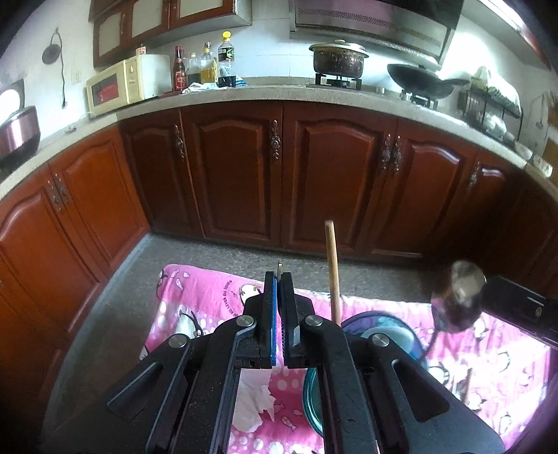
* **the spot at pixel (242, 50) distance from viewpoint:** 921 millimeters
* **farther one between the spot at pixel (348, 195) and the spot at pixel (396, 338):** The spot at pixel (348, 195)
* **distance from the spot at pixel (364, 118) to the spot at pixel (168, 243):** 1181 millimeters
